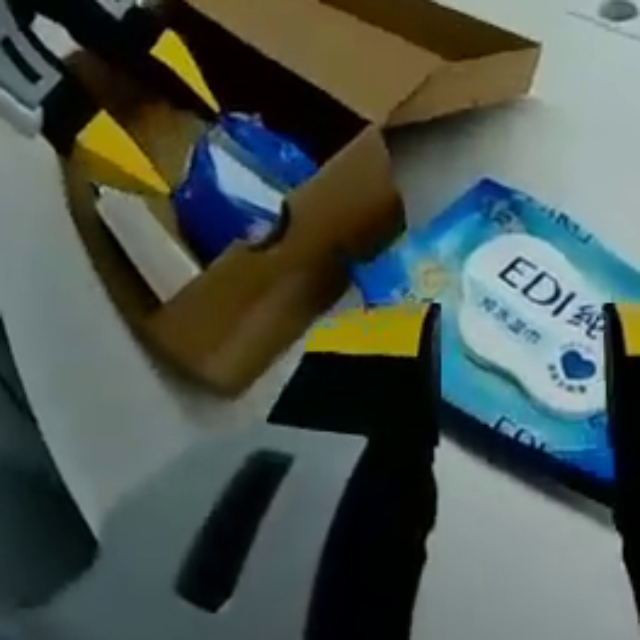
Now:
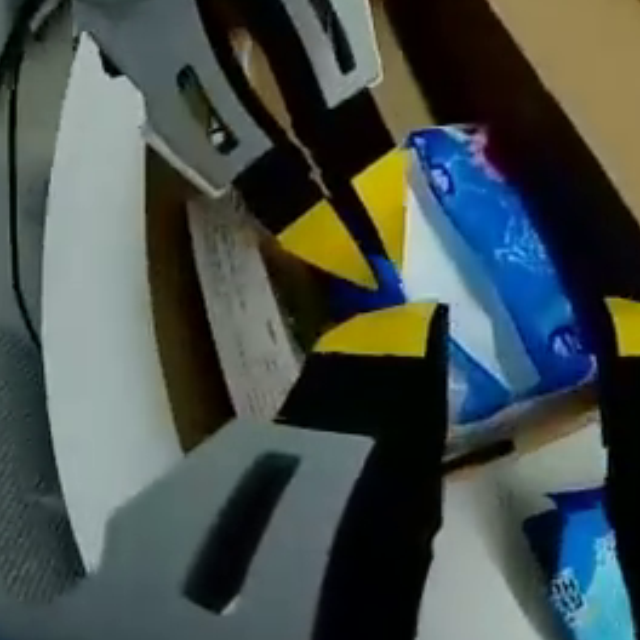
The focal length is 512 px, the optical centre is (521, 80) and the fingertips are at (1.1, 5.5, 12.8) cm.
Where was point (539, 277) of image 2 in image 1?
[304, 165]
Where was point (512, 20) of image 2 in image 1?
[249, 38]
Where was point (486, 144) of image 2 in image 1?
[260, 117]
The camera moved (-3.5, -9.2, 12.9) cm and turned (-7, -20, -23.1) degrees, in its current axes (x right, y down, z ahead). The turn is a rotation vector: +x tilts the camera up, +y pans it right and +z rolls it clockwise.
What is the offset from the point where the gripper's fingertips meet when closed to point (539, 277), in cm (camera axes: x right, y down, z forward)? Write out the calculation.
Match in image 1: (304, 165)
Lens distortion: significant, but it mostly cancels in the depth
With the camera's turn undone = (304, 165) rotated by (7, 20, 23.1) degrees = (489, 49)
Parallax in y = 49 − 277 = -228 px
Pixels from centre = 49 − 80 = -31 px
Depth = (focal length × move down − pixels from centre × move ahead) ÷ parallax = (512 × (-9.2) − (-31) × 12.9) ÷ (-228) = (-4710.4 − (-399.9)) ÷ (-228) = -4310.5 ÷ (-228) = 18.9 cm
Right of the camera ≈ 0.7 cm
Down from the camera ≈ 7.7 cm
From the fingertips = (right, down, depth) − fingertips = (0.7, 7.7, 18.9) − (1.1, 5.5, 12.8) = (-0.4, 2.2, 6.1) cm
Between the fingers? no
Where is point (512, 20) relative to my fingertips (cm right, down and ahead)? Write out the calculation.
Match in image 1: (249, 38)
Lens distortion: too large to triangulate
Depth by eye ≈ 21.3 cm
Right of the camera = (x − centre x) × depth ÷ focal length = (512 − 521) × 21.3 ÷ 512 = -0.4 cm
Down from the camera = (y − centre y) × depth ÷ focal length = (20 − 80) × 21.3 ÷ 512 = -2.5 cm
From the fingertips = (right, down, depth) − fingertips = (-0.4, -2.5, 21.3) − (1.1, 5.5, 12.8) = (-1.5, -8.0, 8.5) cm
Between the fingers? no
